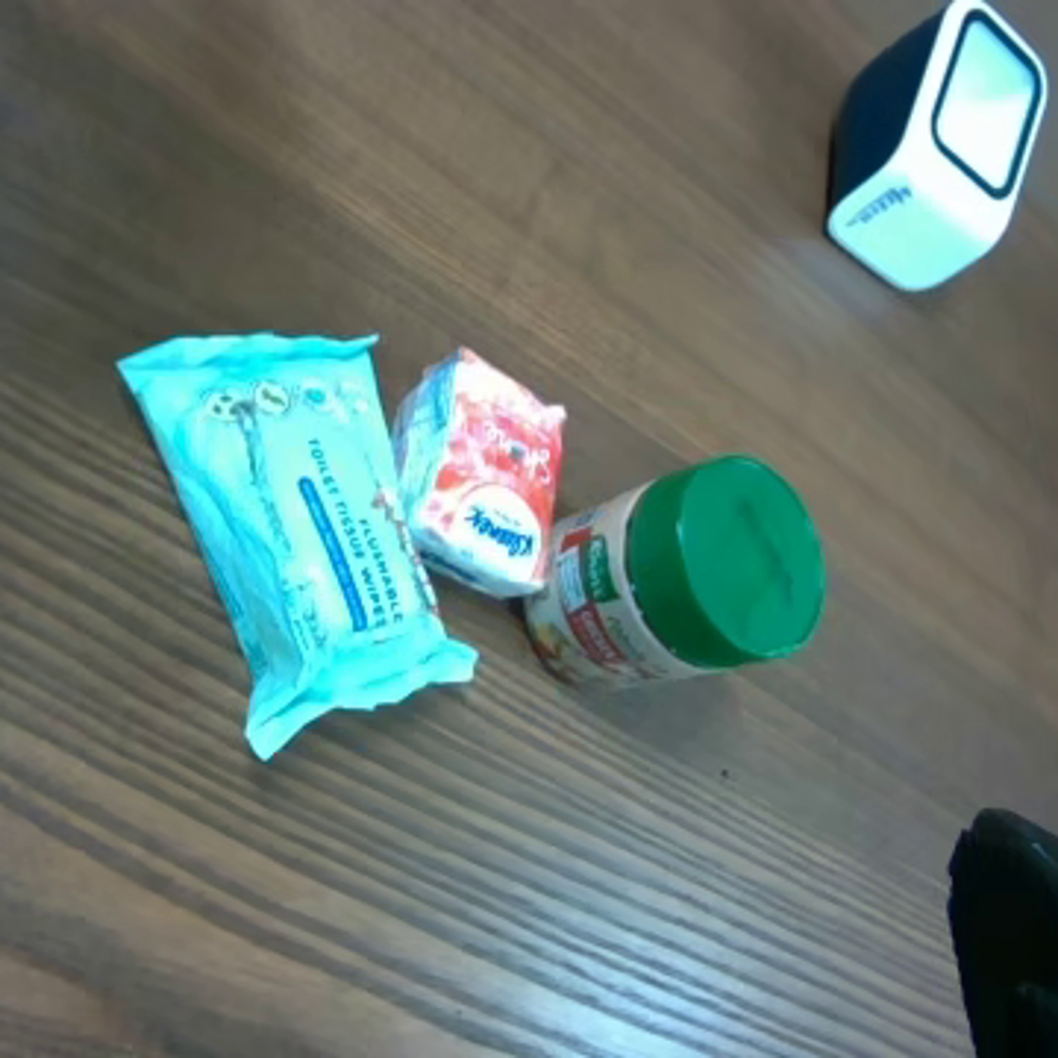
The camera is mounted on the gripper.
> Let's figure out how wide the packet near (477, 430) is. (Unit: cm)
5.4 centimetres.
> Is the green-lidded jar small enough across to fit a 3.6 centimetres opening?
No.
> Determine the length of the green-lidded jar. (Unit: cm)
10.2 centimetres.
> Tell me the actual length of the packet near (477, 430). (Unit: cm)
7.5 centimetres.
